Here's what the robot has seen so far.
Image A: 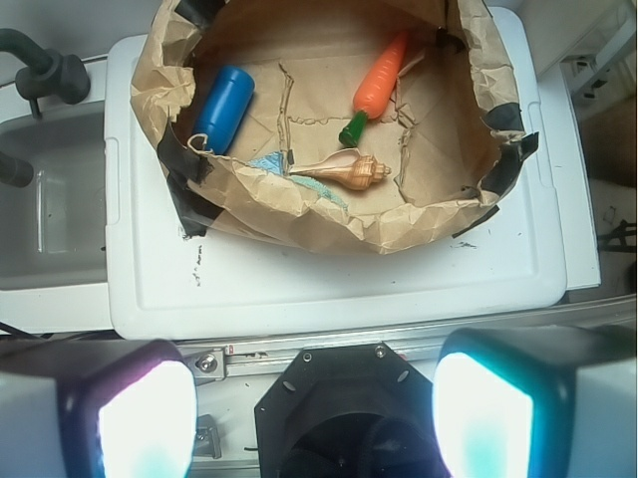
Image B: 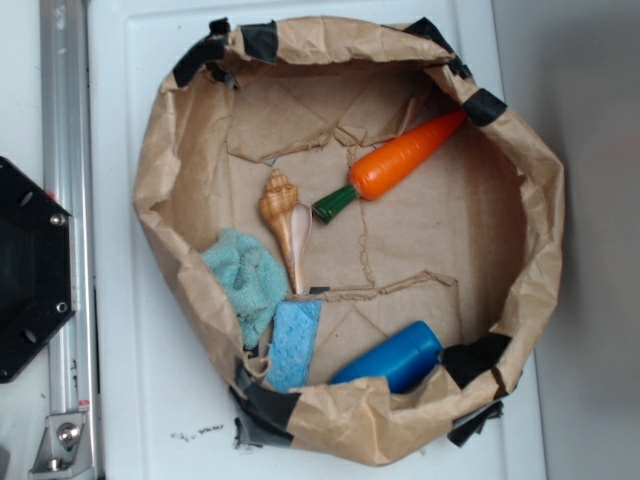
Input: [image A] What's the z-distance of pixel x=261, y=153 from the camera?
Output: 29.9 cm
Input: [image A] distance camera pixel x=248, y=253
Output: 30.2 cm
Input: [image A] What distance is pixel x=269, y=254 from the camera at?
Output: 30.1 cm
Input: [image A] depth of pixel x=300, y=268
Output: 30.0 cm
